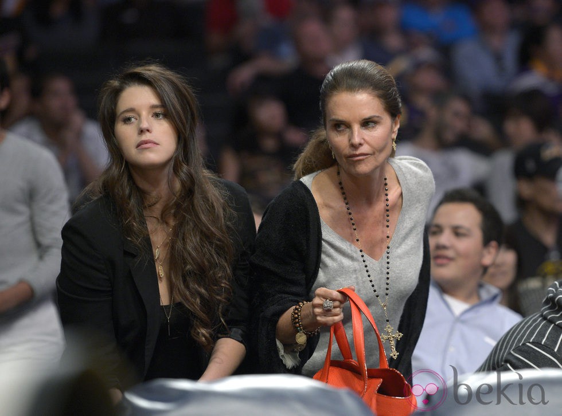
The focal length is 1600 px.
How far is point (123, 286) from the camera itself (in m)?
4.56

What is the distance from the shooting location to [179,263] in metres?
4.67

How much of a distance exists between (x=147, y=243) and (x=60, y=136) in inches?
248

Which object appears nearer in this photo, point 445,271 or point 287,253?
point 287,253

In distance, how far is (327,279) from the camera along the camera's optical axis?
4.55 meters

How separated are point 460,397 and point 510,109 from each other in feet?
33.6

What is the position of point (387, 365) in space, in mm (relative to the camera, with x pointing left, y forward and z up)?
(-285, 4270, -421)

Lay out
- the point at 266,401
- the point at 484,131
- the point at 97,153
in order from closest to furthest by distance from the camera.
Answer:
the point at 266,401
the point at 97,153
the point at 484,131

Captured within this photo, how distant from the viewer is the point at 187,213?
479cm

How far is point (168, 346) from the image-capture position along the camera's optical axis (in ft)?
15.3

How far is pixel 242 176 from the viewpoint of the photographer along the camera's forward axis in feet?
36.6

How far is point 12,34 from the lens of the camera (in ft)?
39.5

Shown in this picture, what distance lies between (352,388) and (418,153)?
25.0 ft

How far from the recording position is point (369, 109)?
4.48 meters

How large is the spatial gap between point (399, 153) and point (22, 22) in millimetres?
3221

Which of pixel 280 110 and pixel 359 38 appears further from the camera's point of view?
pixel 359 38

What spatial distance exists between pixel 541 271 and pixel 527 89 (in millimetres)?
4758

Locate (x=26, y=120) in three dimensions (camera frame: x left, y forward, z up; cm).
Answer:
(174, 1095, 60)

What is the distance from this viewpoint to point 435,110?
1233cm

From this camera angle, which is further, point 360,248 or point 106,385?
point 360,248

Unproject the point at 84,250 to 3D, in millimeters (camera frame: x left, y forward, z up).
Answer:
(554, 4508, -120)

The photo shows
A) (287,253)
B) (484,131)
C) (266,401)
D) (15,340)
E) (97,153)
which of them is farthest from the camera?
(484,131)

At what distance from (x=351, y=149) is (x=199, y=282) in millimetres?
614
